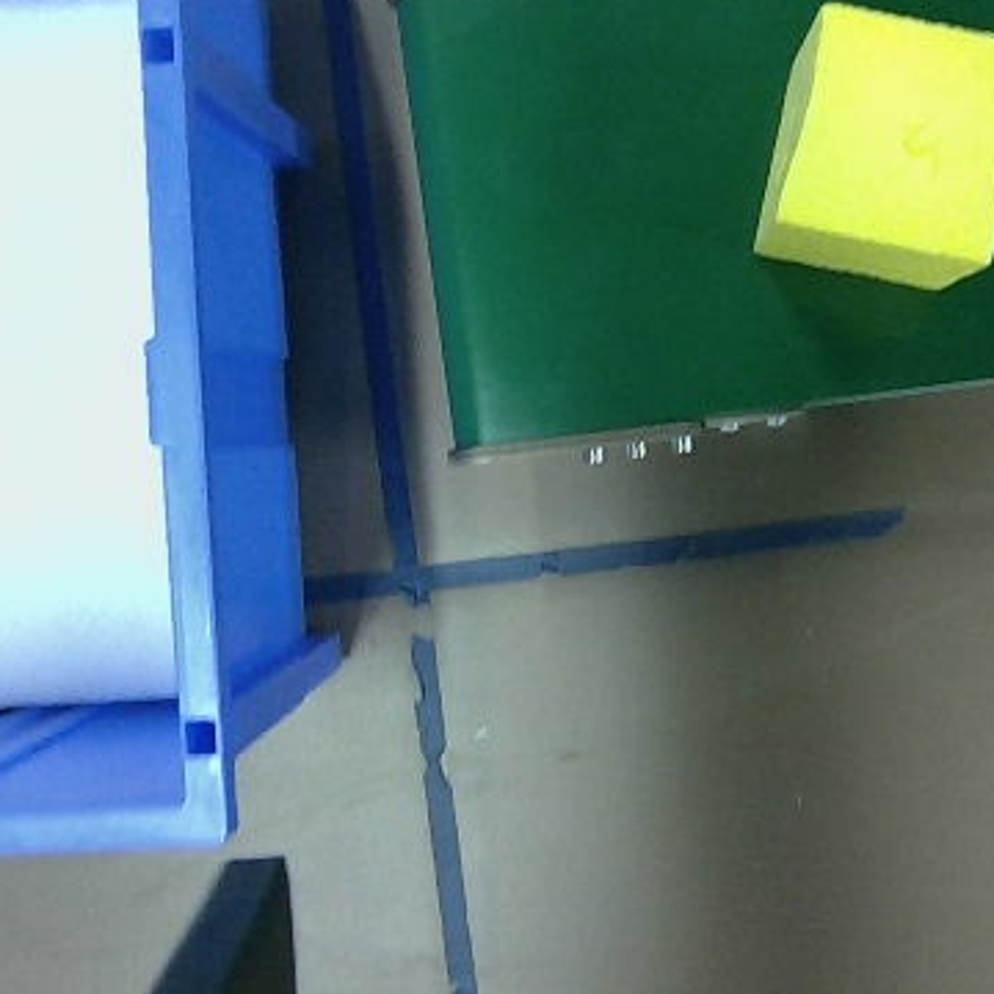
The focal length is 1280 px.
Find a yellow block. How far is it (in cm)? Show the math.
Location: (895, 142)
Opposite edges: (869, 277), (920, 19)
Apparent size = sqrt((920 - 869)**2 + (277 - 19)**2) = 263 px
True size ~ 7.4 cm
Depth = focal length * true size / apparent size = 1280 * 7.4 / 263 = 36.0 cm
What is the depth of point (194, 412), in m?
0.34
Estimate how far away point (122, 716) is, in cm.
43.8
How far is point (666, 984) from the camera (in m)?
0.47
